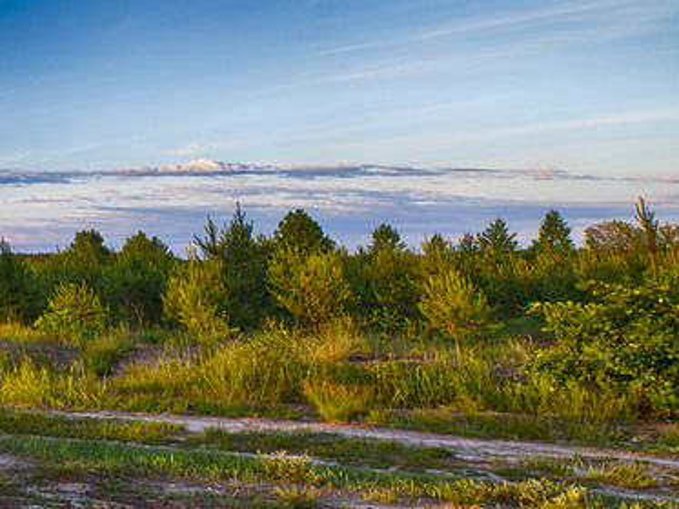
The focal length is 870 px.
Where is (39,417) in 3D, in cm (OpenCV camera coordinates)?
(-376, 203, 1051)

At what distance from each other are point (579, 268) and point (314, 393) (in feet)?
64.1

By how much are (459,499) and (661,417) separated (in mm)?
6300

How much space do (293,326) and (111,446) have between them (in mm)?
12336

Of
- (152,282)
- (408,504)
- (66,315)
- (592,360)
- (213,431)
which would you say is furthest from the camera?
(152,282)

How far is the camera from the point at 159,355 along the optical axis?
638 inches

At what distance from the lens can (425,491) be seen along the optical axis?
6626 millimetres

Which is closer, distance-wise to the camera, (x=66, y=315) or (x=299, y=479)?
(x=299, y=479)

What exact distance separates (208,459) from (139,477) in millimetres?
991

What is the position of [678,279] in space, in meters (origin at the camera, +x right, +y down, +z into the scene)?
(5.28, 0.39, 14.29)

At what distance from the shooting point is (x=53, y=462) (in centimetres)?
727

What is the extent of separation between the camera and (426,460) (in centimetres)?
837

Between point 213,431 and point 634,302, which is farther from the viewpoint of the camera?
point 634,302

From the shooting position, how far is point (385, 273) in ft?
85.3

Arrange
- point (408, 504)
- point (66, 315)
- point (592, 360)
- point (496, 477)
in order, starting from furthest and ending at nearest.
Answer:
1. point (66, 315)
2. point (592, 360)
3. point (496, 477)
4. point (408, 504)

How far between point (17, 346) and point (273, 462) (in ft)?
37.9

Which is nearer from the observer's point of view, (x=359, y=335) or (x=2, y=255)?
(x=359, y=335)

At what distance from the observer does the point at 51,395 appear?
12.5 m

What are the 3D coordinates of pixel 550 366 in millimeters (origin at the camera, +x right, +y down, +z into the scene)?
(2808, 1514, 12075)

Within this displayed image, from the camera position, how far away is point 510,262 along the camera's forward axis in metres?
35.1

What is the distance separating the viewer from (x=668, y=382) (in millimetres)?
11249

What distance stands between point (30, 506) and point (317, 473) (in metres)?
2.31

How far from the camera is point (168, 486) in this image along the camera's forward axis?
21.7 ft
